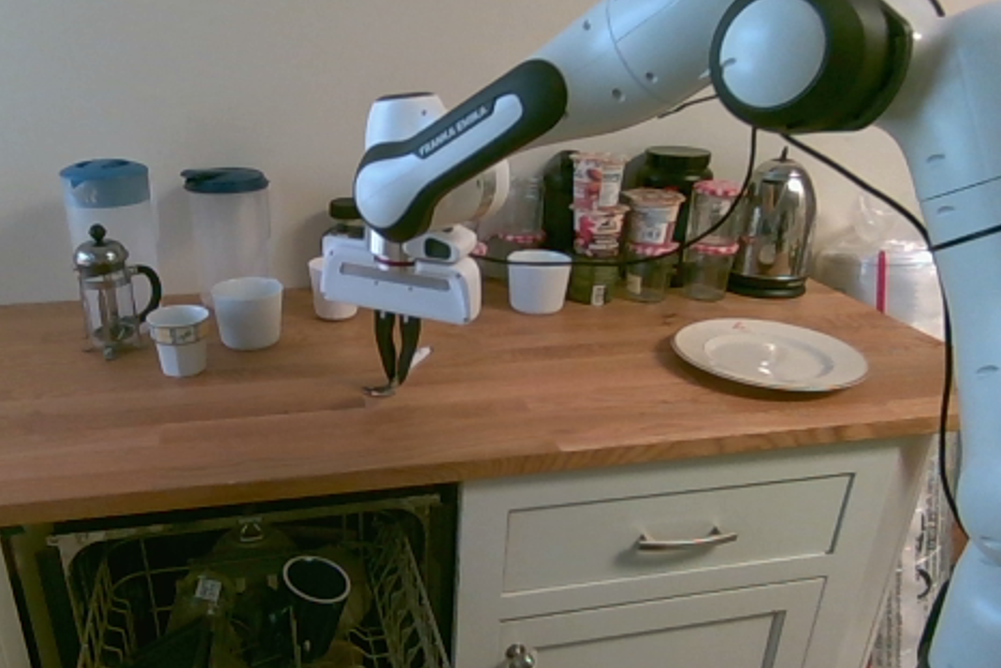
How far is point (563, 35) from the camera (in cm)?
72.4
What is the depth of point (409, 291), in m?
1.022
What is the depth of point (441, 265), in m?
0.980
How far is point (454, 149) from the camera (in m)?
0.778
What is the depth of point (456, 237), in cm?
98.3
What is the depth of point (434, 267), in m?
0.984
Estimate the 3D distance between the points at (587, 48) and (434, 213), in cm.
20.9
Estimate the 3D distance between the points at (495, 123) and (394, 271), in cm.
30.2
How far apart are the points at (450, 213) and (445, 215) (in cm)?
0.6
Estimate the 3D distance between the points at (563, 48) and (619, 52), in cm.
4.9
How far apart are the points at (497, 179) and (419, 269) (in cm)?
15.3
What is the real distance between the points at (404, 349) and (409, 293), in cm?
7.7
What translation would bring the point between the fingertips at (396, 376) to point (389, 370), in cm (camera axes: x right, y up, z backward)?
-0.8, 0.8, 1.2
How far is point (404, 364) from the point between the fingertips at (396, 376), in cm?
3.2
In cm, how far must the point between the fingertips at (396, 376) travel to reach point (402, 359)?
3.5
